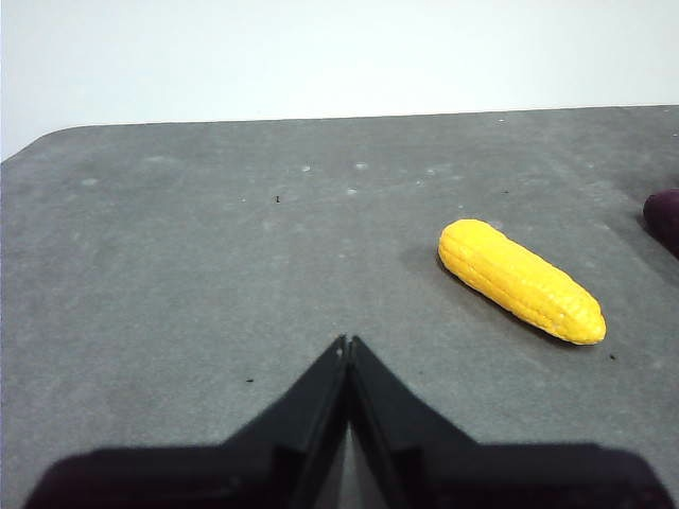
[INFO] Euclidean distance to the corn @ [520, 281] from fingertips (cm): 20.8
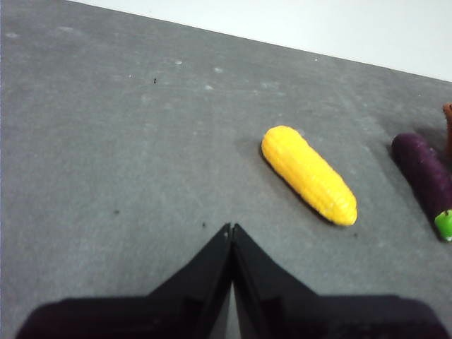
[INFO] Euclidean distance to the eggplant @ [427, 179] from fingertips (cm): 32.6
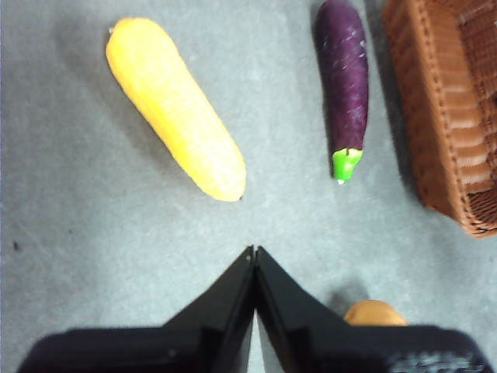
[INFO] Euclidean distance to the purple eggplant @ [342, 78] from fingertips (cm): 23.4
